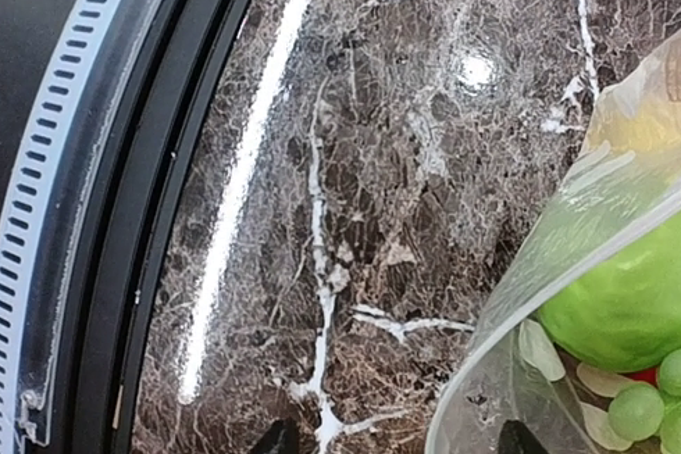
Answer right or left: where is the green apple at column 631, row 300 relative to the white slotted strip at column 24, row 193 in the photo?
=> right
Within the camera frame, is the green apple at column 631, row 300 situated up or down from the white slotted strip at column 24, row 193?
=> down
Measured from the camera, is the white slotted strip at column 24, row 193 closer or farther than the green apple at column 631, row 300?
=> farther
